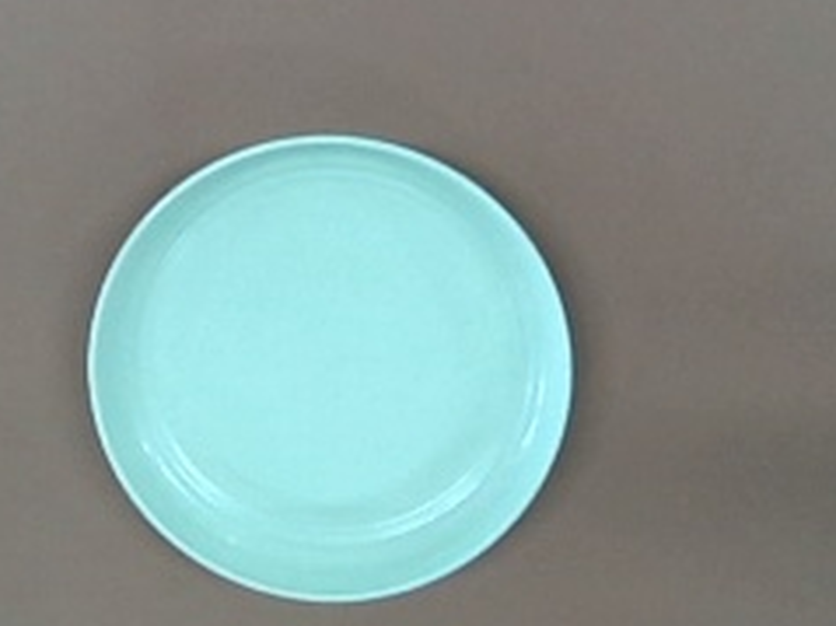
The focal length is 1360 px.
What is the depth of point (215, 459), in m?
0.582
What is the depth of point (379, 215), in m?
0.560
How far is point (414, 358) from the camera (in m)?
0.572
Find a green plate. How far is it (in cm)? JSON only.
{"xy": [330, 365], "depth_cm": 57.4}
